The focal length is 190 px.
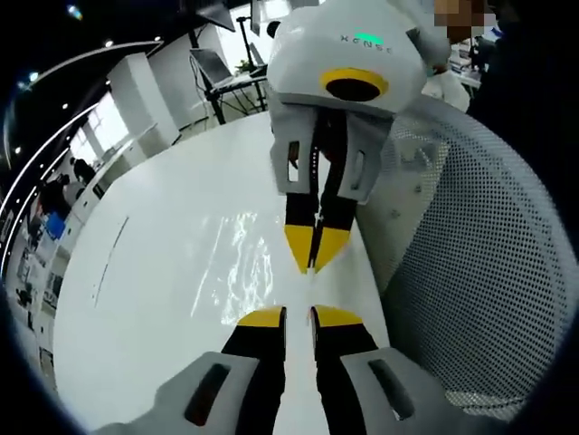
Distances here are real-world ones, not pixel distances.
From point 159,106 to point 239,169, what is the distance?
15.230ft

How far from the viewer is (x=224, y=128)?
657 millimetres

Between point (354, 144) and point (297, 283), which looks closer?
point (354, 144)

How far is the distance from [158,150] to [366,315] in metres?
4.844

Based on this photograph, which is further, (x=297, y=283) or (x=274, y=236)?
(x=274, y=236)

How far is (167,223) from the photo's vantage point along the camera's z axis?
1.108 feet

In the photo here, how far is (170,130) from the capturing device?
3494 millimetres

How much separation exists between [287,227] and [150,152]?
16.030ft

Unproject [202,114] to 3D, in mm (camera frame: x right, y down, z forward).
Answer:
(-2331, -2595, 3915)

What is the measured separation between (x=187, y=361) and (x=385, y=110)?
307 mm

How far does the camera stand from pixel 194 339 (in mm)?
178

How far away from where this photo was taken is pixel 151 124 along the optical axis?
295.3cm

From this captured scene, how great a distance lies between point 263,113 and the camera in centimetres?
66.0

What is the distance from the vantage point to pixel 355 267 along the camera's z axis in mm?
206

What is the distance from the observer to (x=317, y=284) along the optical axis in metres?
0.204

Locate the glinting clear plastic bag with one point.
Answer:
(237, 272)

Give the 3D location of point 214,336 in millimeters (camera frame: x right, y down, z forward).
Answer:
(-94, 139, 180)
